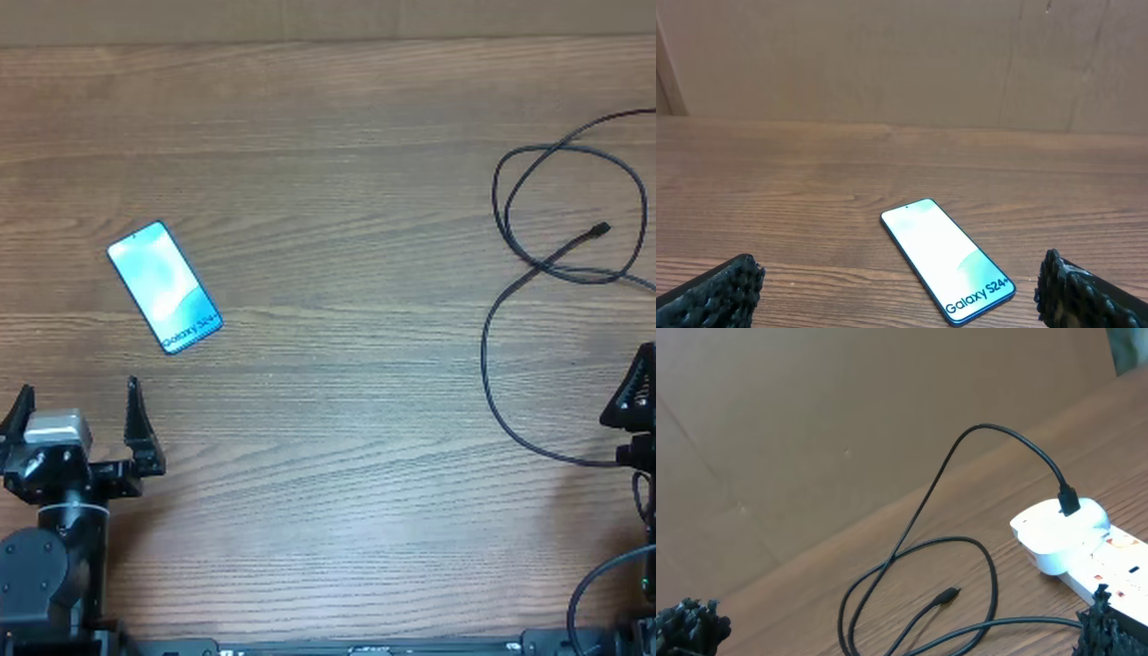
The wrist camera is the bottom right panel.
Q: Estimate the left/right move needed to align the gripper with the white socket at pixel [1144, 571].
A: Right 174 mm.
